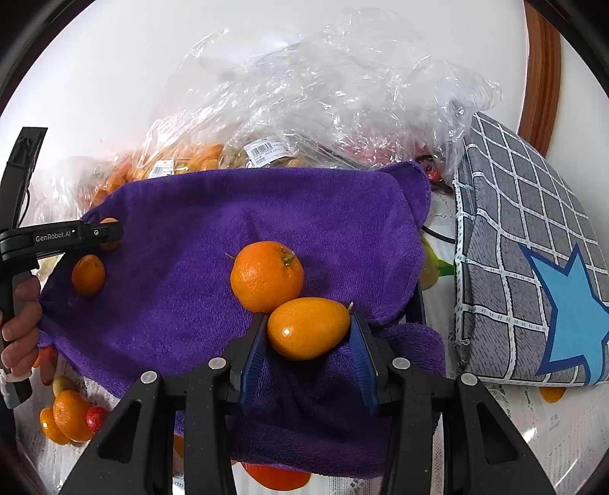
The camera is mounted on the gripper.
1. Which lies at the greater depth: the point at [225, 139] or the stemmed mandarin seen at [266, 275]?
the point at [225, 139]
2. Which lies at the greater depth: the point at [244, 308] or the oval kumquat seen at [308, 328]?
the point at [244, 308]
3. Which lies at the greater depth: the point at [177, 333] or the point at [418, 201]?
the point at [418, 201]
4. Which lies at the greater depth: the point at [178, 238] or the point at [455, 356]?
the point at [178, 238]
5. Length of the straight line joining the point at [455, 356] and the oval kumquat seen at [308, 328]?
95 millimeters
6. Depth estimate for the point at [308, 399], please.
102 millimeters
